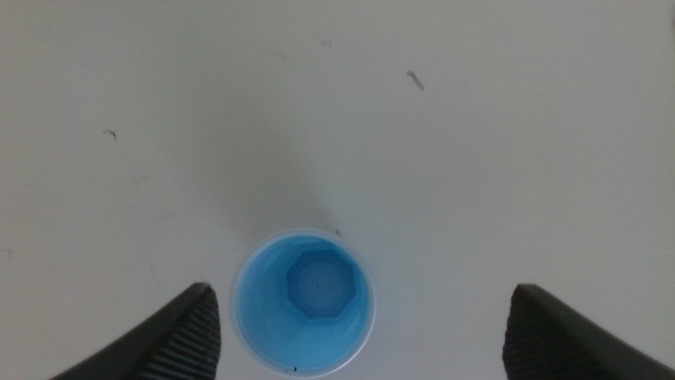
> Camera-to-cup seen at <304, 301> range, in inches? Leave out the unit.
12.5
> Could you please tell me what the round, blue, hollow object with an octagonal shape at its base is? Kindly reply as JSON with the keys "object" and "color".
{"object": "cup", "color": "blue"}
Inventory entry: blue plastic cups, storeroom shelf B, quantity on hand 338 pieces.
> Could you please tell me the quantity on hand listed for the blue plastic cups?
338 pieces
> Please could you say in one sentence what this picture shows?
The picture shows an empty-looking blue cup on a pale surface, viewed from above between two dark gripper fingers.
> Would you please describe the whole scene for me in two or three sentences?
A blue cup, open side up, is seen from above on a pale, plain surface with a few small dark marks. Two dark, ridged gripper fingers reach in from the bottom edge of the view, one on either side of the cup. A soft shadow falls on the surface beside the cup.
